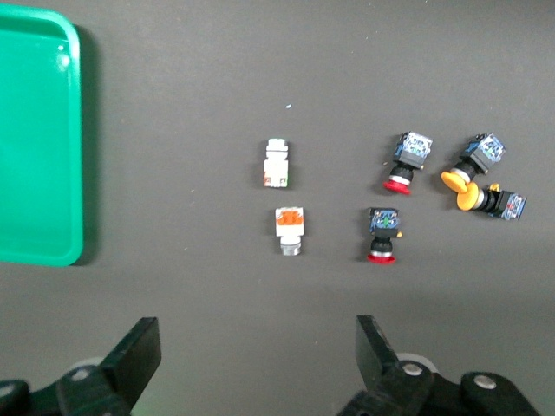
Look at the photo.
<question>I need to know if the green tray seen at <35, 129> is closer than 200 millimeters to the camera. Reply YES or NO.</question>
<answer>NO</answer>
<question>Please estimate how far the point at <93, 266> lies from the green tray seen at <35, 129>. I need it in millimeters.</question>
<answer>207 millimeters</answer>
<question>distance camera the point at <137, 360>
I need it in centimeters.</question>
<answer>12.7 centimeters</answer>
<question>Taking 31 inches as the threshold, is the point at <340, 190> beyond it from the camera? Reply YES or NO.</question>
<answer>NO</answer>
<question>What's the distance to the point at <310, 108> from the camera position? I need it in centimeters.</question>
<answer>44.8 centimeters</answer>
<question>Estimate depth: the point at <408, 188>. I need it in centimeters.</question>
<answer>46.7 centimeters</answer>
